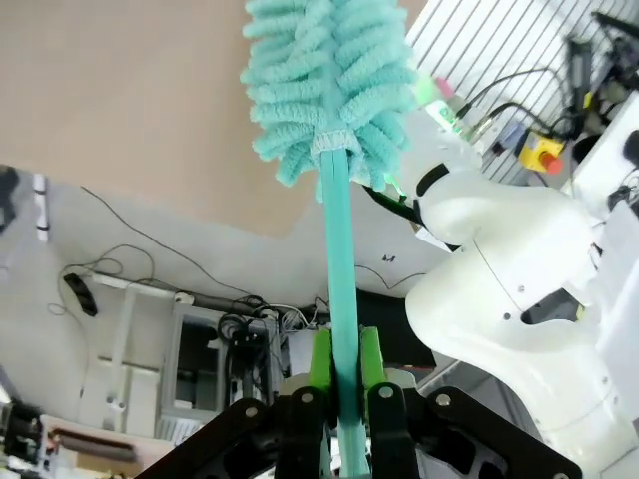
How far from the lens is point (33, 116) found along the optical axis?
35.7 centimetres

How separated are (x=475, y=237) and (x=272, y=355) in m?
1.653

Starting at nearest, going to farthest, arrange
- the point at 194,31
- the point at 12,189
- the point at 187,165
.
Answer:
the point at 194,31 → the point at 187,165 → the point at 12,189

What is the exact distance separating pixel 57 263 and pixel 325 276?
1.524m

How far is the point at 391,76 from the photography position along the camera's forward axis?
13.2cm

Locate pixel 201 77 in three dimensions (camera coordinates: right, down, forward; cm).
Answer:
(-14.8, -20.2, 38.8)

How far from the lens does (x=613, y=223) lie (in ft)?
1.874

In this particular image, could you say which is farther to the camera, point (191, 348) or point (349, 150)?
point (191, 348)

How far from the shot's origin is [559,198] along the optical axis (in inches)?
13.71

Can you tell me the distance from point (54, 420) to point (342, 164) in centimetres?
169.7

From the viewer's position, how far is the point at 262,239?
1.707 m

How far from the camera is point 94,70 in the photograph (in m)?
0.345

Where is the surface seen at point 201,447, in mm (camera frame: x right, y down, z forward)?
(-33, 55, 84)

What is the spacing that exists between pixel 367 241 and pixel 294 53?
171.6 cm

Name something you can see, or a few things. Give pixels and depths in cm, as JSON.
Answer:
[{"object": "fluffy teal duster", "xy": [334, 81], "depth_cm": 12.6}]

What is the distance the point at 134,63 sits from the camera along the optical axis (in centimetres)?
35.5

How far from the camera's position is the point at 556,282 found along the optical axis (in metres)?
0.347

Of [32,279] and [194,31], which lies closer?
[194,31]
